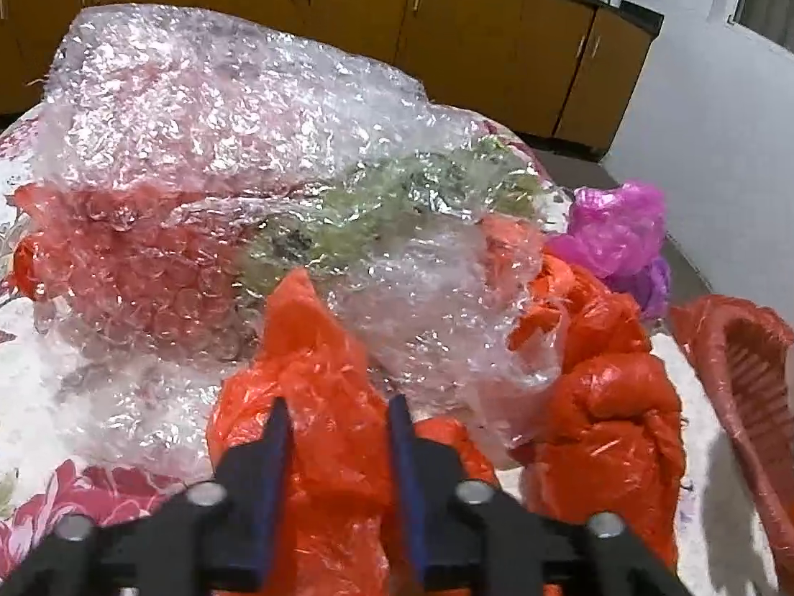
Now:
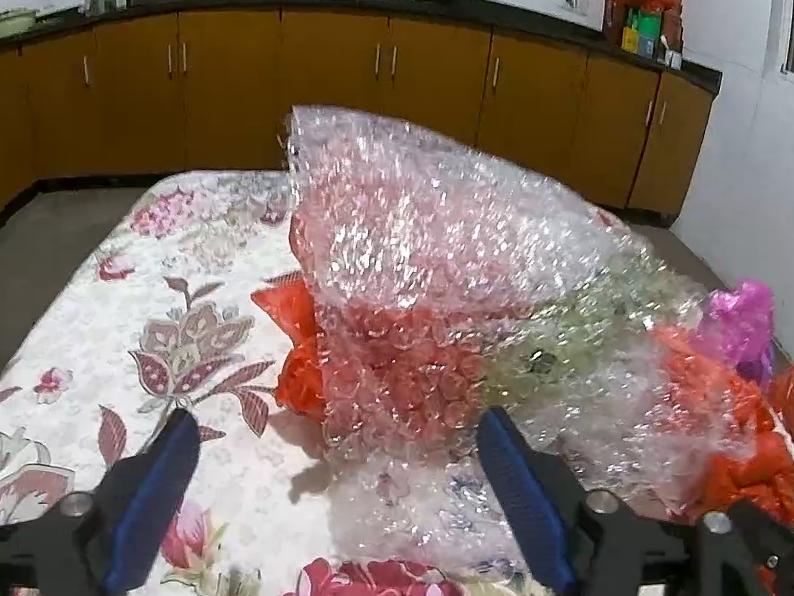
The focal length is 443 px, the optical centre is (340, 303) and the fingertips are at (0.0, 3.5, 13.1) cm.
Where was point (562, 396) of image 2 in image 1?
[317, 286]
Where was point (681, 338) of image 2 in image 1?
[525, 234]
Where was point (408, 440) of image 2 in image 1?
[134, 330]
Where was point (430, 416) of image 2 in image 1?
[158, 304]
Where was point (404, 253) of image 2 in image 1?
[146, 134]
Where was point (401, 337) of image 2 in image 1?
[121, 218]
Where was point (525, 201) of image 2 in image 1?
[325, 79]
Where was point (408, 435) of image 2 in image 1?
[135, 324]
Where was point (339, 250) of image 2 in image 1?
[75, 135]
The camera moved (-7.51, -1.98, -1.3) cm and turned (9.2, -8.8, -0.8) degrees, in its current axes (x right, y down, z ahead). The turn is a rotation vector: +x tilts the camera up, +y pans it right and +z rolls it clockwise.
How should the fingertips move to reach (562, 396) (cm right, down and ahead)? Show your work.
Match in image 1: (317, 286)
Lens distortion: too large to triangulate
Depth ≈ 16.1 cm
Right of the camera ≈ 9.1 cm
Down from the camera ≈ 3.8 cm
From the fingertips = (right, down, depth) − fingertips = (9.1, 3.8, 16.1) − (0.0, 3.5, 13.1) = (9.1, 0.3, 3.0) cm
Between the fingers? no
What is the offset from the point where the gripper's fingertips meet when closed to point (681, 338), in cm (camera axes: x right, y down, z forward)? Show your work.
Match in image 1: (525, 234)
Lens distortion: too large to triangulate
Depth ≈ 19.0 cm
Right of the camera ≈ 18.8 cm
Down from the camera ≈ 2.0 cm
From the fingertips = (right, down, depth) − fingertips = (18.8, 2.0, 19.0) − (0.0, 3.5, 13.1) = (18.8, -1.5, 5.9) cm
Between the fingers? no
